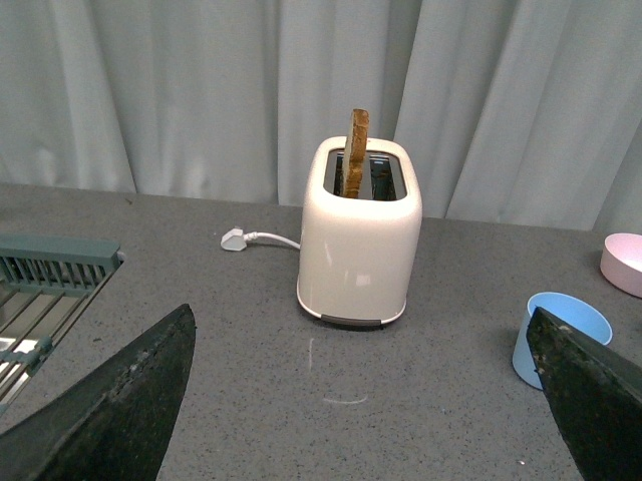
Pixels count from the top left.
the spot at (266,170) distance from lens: 71 centimetres
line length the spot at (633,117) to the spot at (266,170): 59 centimetres
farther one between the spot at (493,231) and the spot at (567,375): The spot at (493,231)
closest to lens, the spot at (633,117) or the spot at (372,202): The spot at (372,202)
